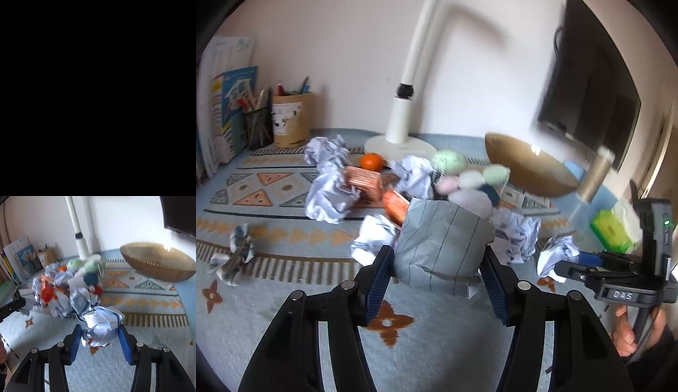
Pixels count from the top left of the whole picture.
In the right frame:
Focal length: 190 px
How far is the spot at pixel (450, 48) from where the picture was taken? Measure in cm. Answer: Roughly 33.8 cm
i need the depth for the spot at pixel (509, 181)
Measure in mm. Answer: Roughly 377 mm
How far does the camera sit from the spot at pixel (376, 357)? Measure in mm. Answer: Roughly 99 mm
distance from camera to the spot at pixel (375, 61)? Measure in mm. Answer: Roughly 317 mm
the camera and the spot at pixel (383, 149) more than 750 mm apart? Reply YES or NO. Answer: NO
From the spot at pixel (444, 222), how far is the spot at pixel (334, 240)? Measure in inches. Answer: Roughly 5.6 in
